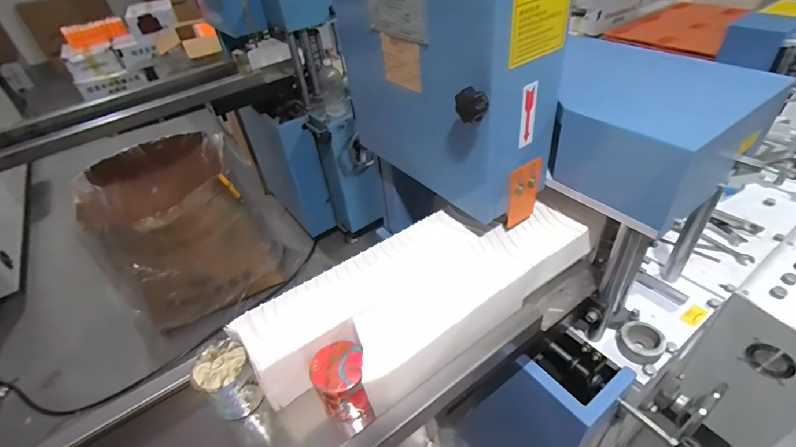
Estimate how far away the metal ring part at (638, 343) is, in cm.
78.7
